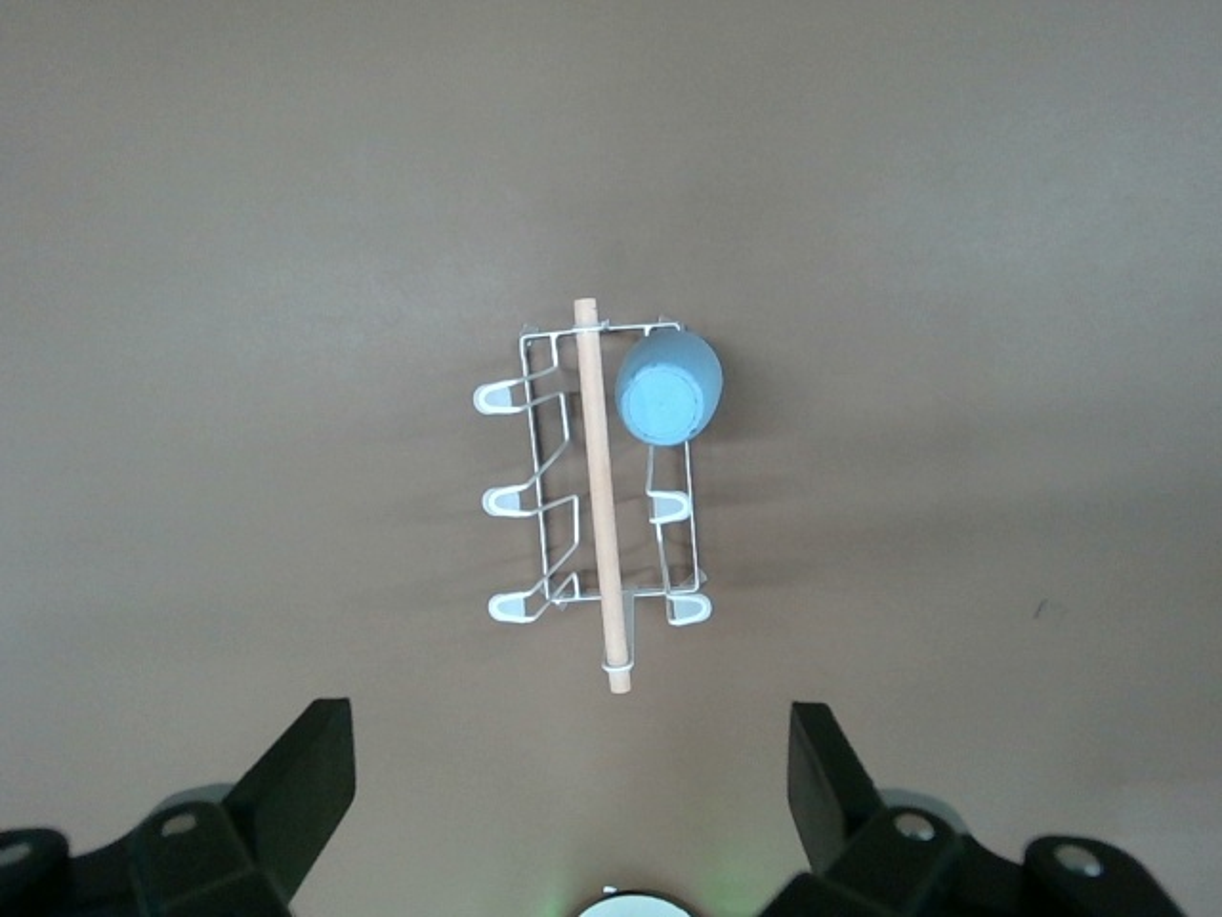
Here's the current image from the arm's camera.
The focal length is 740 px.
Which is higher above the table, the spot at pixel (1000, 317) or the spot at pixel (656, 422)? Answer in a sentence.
Of the spot at pixel (1000, 317) and the spot at pixel (656, 422), the spot at pixel (656, 422) is higher.
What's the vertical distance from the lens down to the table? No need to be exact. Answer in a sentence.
The lens's height over the table is 25 inches.
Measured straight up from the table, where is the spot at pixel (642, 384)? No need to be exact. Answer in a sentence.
Relative to the table, the height of the spot at pixel (642, 384) is 6 inches.
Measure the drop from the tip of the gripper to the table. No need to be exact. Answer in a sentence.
The tool tip's height over the table is 19 inches.
